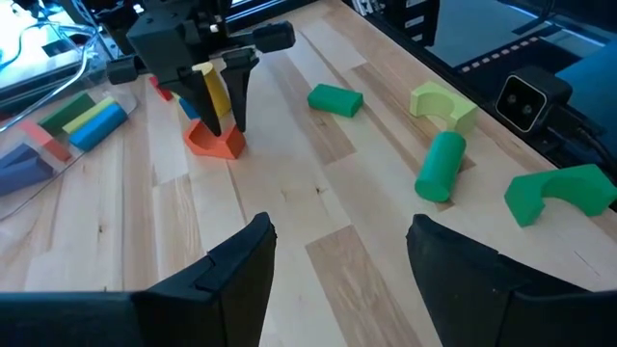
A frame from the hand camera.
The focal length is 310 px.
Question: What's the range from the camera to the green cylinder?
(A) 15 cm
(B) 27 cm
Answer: B

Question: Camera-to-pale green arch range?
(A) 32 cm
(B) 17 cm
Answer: A

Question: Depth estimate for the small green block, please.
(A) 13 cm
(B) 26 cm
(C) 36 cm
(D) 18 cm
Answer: C

